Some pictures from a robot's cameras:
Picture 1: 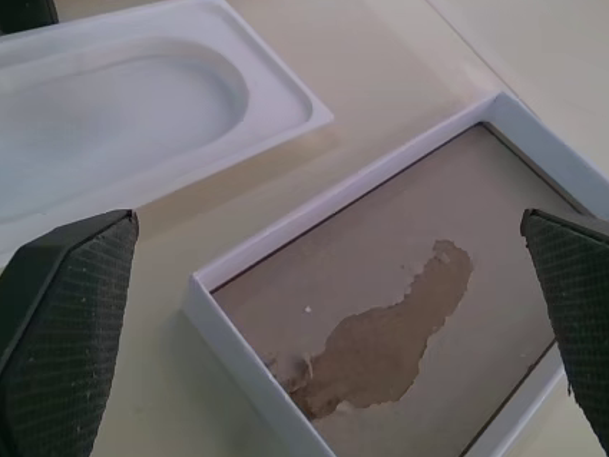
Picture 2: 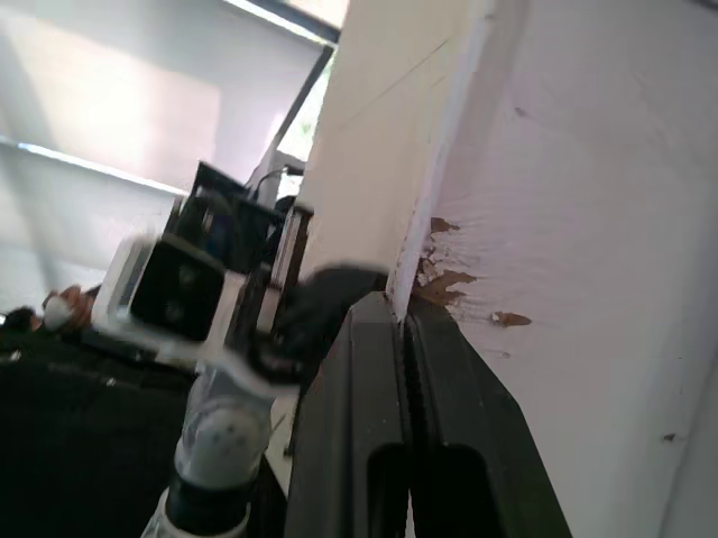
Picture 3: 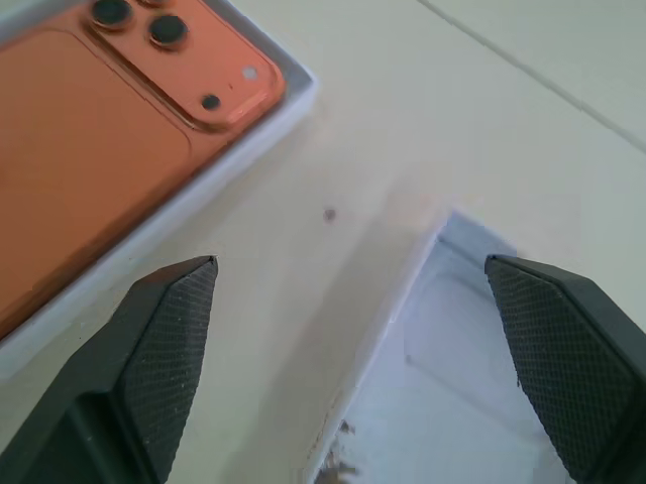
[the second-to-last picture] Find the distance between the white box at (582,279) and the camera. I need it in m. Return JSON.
{"estimate_m": 0.123}

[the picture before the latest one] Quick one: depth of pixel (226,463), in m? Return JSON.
{"estimate_m": 0.275}

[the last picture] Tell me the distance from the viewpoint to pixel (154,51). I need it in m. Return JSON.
{"estimate_m": 0.156}

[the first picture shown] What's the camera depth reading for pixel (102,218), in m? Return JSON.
{"estimate_m": 0.092}

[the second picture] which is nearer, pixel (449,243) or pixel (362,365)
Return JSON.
{"estimate": "pixel (362,365)"}

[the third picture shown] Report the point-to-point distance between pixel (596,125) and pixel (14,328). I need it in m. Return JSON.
{"estimate_m": 0.298}

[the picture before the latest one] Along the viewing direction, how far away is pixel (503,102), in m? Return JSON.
{"estimate_m": 0.108}

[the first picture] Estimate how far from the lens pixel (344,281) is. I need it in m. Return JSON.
{"estimate_m": 0.205}

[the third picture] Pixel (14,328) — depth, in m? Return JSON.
{"estimate_m": 0.118}

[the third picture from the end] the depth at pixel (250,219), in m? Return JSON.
{"estimate_m": 0.210}

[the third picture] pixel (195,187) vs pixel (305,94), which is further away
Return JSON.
{"estimate": "pixel (305,94)"}

